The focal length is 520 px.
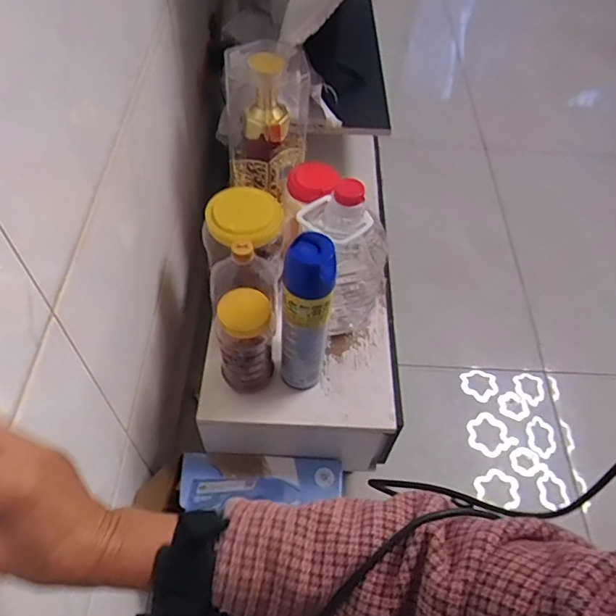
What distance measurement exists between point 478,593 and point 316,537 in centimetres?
10.1

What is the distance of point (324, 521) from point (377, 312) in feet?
1.972

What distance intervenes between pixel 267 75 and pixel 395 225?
0.553 metres

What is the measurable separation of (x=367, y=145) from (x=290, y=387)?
62.6 cm

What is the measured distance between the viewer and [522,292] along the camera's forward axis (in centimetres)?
132.0

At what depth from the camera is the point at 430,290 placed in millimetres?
1310

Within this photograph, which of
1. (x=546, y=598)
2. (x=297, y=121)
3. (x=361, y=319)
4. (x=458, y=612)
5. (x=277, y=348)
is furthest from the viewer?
(x=297, y=121)

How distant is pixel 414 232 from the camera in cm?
132.2

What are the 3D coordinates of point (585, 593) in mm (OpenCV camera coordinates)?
(130, 133, 243)

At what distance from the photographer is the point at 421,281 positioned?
1307mm

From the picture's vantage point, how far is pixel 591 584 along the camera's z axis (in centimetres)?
24.6

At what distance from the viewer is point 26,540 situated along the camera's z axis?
0.293m

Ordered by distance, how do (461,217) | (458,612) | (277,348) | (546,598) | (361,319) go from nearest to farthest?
(546,598) < (458,612) < (277,348) < (361,319) < (461,217)

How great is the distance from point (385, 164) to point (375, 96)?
1.186 ft

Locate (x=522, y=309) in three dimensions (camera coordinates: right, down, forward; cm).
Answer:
(54.8, 0.5, 133.1)

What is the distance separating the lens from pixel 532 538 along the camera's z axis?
320mm

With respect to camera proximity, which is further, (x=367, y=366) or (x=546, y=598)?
(x=367, y=366)

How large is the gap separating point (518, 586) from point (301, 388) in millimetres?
545

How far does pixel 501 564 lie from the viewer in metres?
0.293

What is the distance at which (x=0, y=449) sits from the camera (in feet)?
0.992

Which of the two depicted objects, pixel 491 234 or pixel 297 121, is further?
pixel 491 234

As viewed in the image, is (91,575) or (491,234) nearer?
(91,575)

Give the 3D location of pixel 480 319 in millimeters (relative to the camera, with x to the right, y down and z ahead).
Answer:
(433, 30, 1312)
